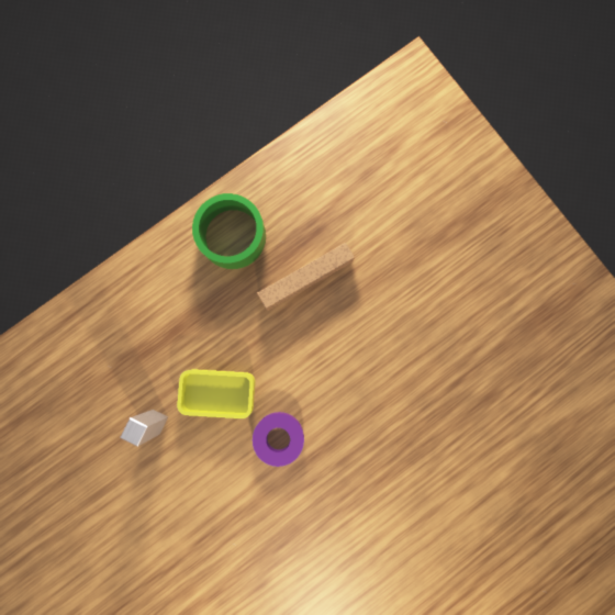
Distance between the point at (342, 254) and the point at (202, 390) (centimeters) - 26.3cm
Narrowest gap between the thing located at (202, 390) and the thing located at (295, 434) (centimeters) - 1.6cm
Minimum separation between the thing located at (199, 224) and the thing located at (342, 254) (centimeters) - 4.5cm
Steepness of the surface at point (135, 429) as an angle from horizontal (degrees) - 1°
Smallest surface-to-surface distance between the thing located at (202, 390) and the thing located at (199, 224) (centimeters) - 14.2cm
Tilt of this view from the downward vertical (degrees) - 5°
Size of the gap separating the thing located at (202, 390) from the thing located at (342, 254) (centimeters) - 8.9cm
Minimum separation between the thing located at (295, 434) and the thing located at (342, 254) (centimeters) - 13.9cm
